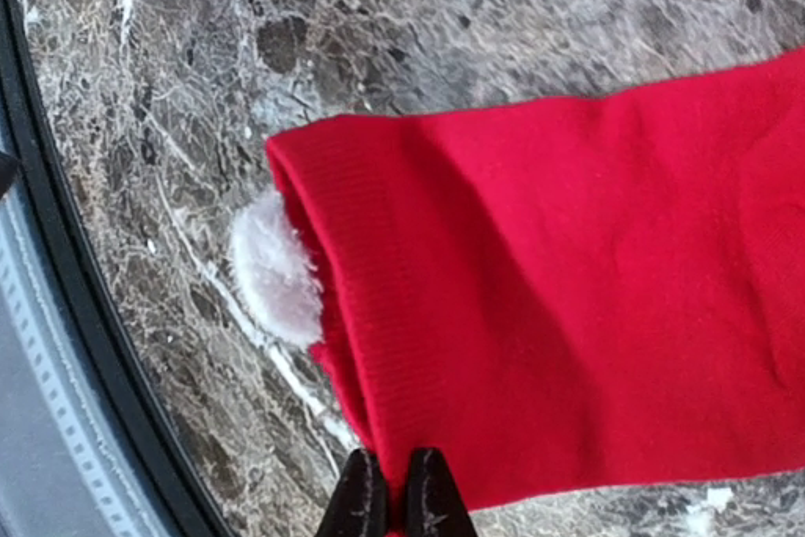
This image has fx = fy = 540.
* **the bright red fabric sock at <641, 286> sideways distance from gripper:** right by 1.8 inches
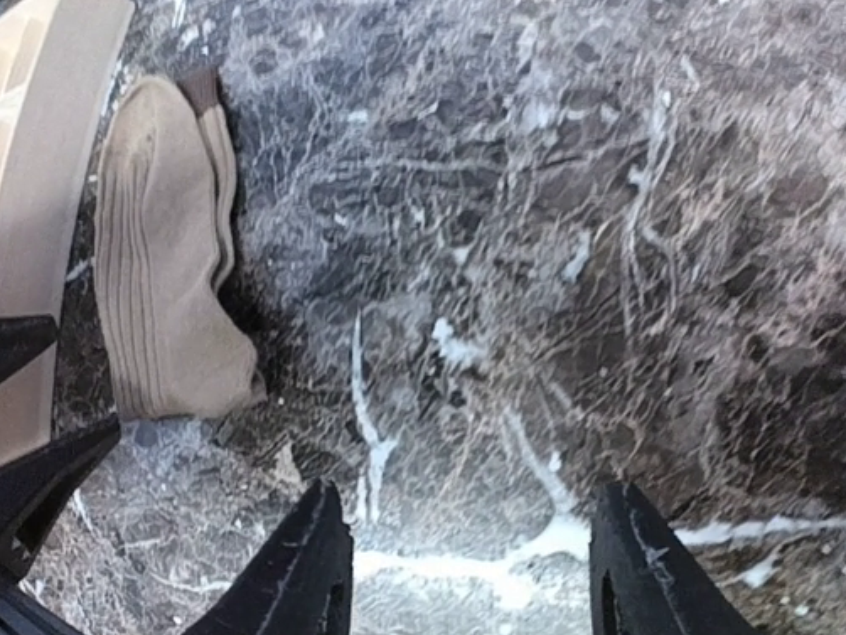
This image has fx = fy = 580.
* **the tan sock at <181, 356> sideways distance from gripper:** left by 4.4 inches
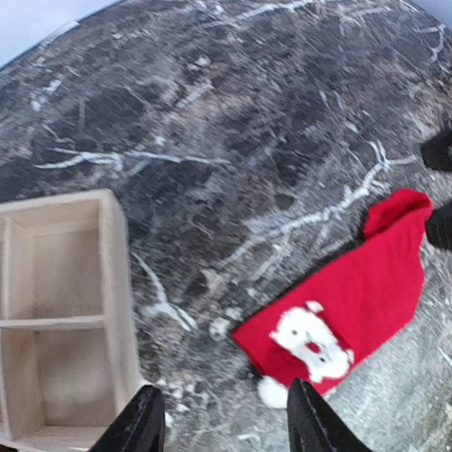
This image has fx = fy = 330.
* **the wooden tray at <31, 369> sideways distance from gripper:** left by 5.3 inches
